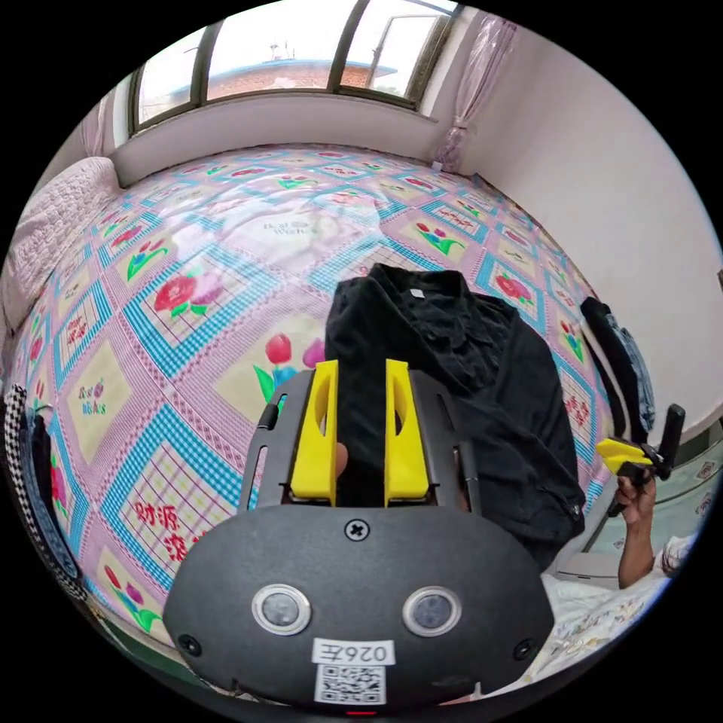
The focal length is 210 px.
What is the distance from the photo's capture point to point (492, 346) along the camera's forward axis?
0.34 meters

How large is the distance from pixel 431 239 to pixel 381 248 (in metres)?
0.18

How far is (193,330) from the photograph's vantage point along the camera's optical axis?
0.28 metres

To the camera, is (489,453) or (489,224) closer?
(489,453)

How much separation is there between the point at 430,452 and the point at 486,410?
25.2cm

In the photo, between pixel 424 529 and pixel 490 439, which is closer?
pixel 424 529

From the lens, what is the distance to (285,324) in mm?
319

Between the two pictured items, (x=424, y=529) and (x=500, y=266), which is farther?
(x=500, y=266)

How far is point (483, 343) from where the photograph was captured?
1.117ft

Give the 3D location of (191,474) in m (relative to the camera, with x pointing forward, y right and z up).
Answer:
(0.201, -0.227, -0.137)

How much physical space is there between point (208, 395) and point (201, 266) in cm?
29.5

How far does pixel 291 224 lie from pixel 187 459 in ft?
1.73

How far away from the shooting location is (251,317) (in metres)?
0.31

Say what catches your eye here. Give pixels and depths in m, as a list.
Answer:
- patterned bed cover (226, 247): 0.368 m
- black denim jacket (491, 393): 0.302 m

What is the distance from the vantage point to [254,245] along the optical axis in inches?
15.02

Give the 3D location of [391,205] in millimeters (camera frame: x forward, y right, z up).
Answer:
(575, 87, 542)

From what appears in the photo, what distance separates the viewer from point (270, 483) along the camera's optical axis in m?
0.06

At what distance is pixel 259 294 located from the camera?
0.33 metres
